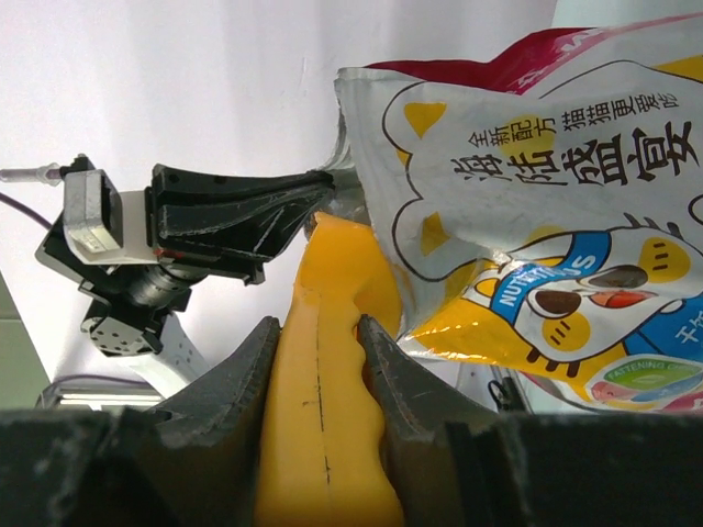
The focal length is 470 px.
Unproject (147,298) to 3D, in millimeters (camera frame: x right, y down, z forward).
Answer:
(-179, 30, 402)

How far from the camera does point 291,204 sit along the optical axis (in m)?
0.349

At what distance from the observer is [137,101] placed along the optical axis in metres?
0.702

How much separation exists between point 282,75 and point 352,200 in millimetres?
429

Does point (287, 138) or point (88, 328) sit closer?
point (88, 328)

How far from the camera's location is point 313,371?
0.097 m

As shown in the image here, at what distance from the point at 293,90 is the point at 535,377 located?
0.564 m

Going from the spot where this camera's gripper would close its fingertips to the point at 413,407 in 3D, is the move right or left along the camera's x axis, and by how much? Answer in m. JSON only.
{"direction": "right", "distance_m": 0.020}

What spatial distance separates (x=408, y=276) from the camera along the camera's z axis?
7.45 inches

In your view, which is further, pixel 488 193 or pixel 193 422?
pixel 488 193

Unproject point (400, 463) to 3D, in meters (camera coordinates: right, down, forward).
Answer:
(0.006, 0.026, 0.063)

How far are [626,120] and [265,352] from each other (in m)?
0.198

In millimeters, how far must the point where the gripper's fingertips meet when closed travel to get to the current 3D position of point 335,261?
29

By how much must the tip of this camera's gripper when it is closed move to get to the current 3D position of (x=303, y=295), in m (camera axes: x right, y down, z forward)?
(-0.004, -0.008, -0.004)

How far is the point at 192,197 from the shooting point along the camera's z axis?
33.9 centimetres

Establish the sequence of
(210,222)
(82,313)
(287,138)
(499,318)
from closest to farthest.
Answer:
(499,318)
(210,222)
(287,138)
(82,313)

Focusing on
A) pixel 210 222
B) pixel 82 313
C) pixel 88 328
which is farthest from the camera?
pixel 82 313

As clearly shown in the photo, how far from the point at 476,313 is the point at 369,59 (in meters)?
0.527

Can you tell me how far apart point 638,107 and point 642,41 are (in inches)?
2.05

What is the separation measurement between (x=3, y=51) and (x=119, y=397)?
71.9 cm

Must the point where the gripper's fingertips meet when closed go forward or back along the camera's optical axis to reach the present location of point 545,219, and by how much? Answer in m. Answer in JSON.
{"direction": "forward", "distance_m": 0.049}

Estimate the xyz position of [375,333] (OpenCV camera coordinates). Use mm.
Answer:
(6, 18, 120)

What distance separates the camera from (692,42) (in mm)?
241

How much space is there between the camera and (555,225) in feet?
0.646

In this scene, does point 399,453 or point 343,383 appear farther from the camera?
point 343,383

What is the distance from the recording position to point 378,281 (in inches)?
6.87

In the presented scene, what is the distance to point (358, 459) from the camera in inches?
2.90
